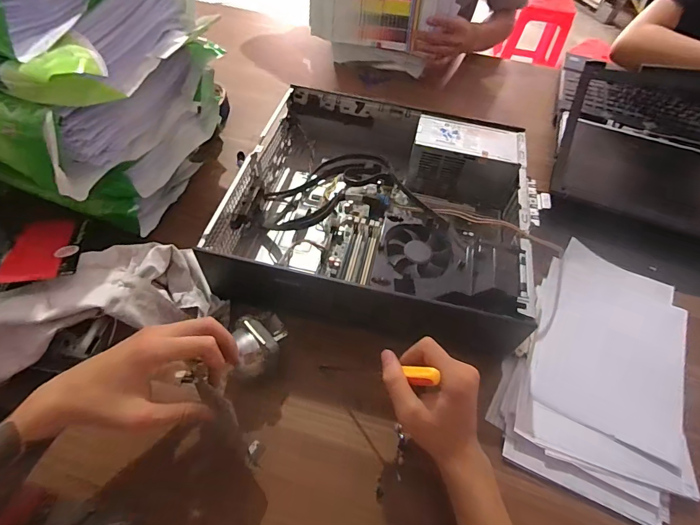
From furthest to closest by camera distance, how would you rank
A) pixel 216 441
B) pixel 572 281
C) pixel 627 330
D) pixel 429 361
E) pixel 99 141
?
pixel 572 281, pixel 627 330, pixel 99 141, pixel 216 441, pixel 429 361

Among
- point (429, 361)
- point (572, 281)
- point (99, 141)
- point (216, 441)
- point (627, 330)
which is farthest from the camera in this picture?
point (572, 281)

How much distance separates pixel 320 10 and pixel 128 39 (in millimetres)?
454

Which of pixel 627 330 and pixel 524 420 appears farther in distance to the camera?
pixel 627 330

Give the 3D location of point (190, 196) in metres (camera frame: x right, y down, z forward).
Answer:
(-0.239, -0.099, 0.577)

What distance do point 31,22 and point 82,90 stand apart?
6.6 centimetres

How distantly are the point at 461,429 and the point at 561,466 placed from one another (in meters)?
0.16

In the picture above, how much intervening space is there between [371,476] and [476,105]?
695mm

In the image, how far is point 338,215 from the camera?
53.5 centimetres

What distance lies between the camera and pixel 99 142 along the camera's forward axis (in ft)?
1.48

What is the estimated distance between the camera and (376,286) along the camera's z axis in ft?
1.40

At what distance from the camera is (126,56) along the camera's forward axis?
44.7 centimetres

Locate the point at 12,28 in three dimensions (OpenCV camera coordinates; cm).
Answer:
(-31.6, -21.9, 36.1)

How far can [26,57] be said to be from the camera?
14.23 inches

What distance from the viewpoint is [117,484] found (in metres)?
0.37

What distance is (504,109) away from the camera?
0.81 meters

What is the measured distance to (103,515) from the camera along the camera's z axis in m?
0.36

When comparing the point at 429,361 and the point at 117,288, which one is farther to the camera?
the point at 117,288

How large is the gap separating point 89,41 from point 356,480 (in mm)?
535

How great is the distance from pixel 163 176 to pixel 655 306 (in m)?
0.69

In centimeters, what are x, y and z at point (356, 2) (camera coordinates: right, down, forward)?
(1.3, -51.2, 75.8)

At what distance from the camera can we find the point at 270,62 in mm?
824

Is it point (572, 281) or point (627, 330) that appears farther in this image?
point (572, 281)
